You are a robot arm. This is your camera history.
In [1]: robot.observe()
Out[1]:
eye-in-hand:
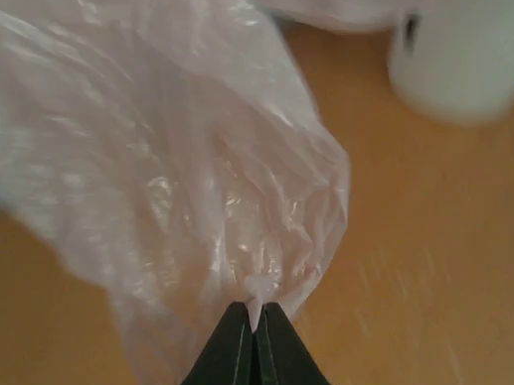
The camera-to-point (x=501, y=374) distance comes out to thirty-five centimetres.
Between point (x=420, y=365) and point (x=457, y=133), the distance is thirty-three centimetres.
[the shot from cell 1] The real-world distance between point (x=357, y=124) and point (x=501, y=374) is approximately thirty-three centimetres.
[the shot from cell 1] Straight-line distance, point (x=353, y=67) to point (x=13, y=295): fifty-six centimetres.
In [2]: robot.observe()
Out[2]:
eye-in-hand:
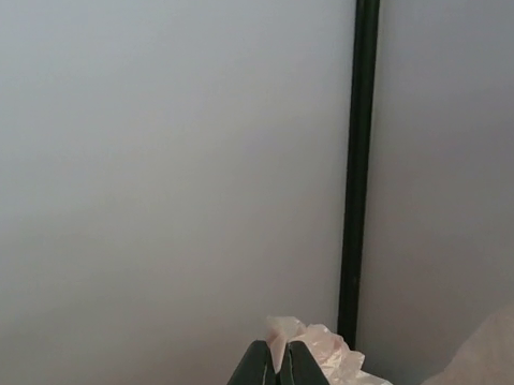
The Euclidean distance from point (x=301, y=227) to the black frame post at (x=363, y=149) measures nineteen centimetres.
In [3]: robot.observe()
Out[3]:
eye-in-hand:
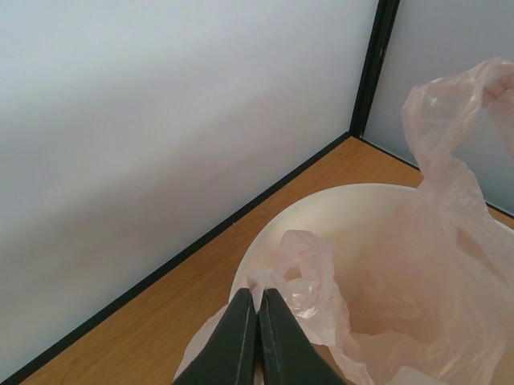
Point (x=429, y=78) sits sixty-three centimetres from the camera.
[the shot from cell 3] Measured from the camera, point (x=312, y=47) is fifty-three centimetres away.
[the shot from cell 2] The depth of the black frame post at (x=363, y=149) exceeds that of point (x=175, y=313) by twenty-four centimetres.
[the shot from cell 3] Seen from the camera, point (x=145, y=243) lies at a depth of fifty centimetres.
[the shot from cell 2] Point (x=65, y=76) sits thirty-five centimetres from the camera.
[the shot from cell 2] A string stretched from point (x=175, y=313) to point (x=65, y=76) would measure twenty-nine centimetres.
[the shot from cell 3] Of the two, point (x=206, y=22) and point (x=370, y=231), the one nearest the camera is point (x=370, y=231).
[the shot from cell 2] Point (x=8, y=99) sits thirty-two centimetres from the camera.
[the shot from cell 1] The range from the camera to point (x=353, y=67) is sixty-two centimetres.
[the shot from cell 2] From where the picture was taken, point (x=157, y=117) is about forty-two centimetres away.
